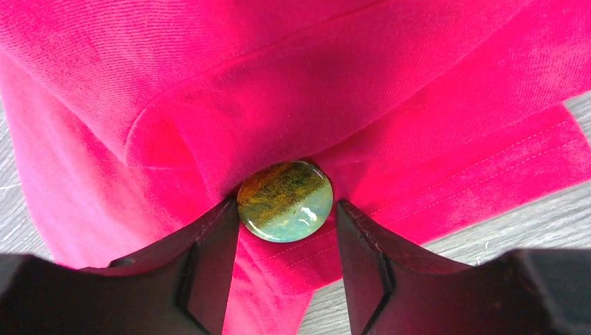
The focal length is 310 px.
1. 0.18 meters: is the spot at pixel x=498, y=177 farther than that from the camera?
no
